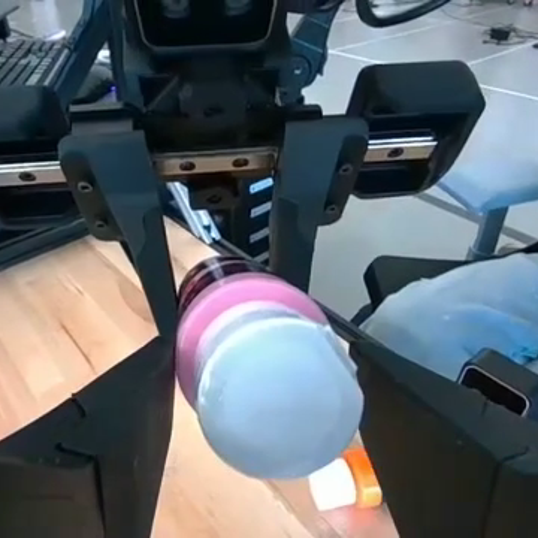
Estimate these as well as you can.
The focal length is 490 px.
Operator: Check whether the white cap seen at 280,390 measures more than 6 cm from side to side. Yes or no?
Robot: No.
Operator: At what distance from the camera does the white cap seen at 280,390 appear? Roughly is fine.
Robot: About 0.08 m.
